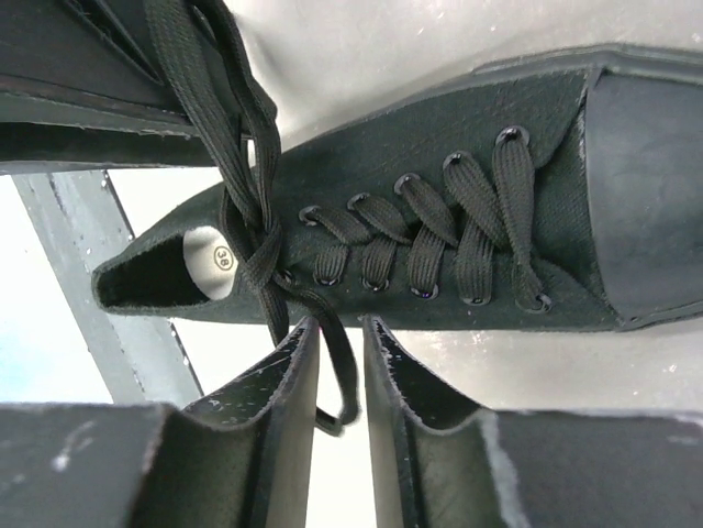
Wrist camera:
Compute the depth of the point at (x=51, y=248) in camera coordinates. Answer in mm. 345 mm
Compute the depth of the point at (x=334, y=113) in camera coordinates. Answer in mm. 190 mm
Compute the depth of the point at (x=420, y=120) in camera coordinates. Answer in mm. 140 mm
